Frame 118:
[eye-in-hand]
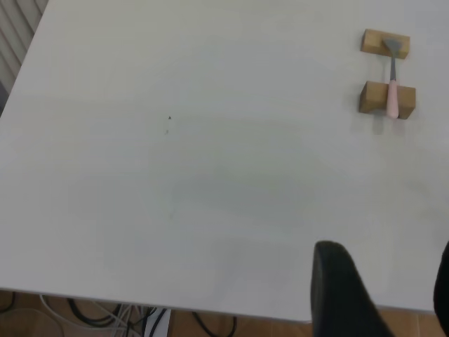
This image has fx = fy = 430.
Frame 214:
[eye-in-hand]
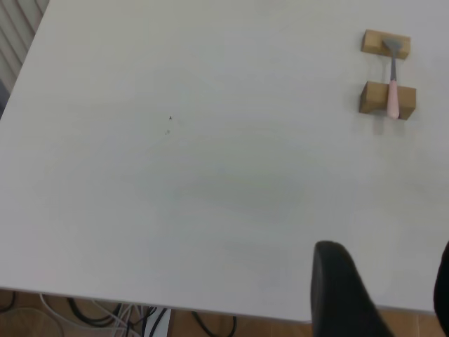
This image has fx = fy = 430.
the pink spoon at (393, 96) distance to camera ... 526 millimetres
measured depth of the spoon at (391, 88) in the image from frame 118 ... 534 millimetres
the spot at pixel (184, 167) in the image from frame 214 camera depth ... 530 millimetres
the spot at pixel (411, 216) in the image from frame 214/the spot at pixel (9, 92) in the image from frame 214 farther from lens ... The spot at pixel (9, 92) in the image from frame 214
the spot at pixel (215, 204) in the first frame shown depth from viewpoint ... 509 millimetres
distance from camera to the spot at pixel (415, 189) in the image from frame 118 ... 517 millimetres
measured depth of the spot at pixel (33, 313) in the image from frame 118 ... 1195 millimetres
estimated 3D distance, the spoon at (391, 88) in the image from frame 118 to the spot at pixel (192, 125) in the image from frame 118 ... 252 millimetres
